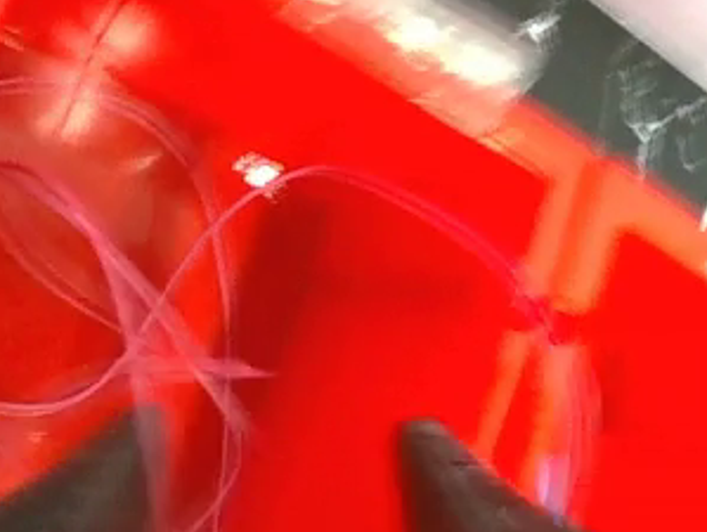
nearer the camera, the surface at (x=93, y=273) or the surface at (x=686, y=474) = surface at (x=93, y=273)
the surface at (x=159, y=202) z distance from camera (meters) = 0.216
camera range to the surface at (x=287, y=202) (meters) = 0.233
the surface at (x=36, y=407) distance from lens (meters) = 0.202
